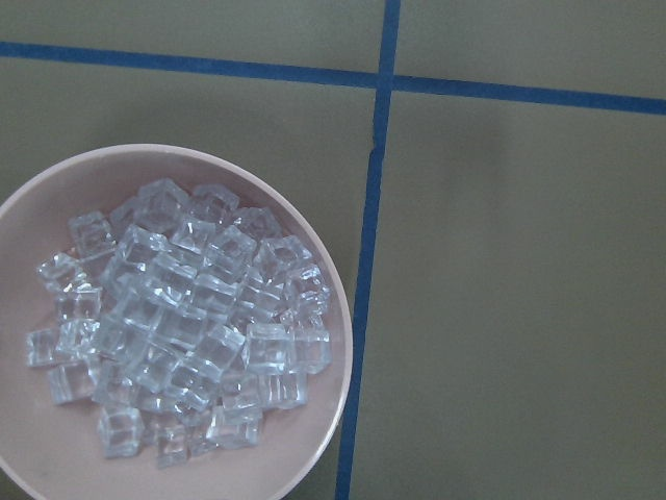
<question>Before I do anything, I need to know how wide the ice at (121,424) is.</question>
<answer>2.7cm.</answer>
<question>please estimate depth for the ice at (121,424)
a. 4.9cm
b. 16.0cm
c. 8.8cm
d. 28.9cm</question>
<answer>d. 28.9cm</answer>
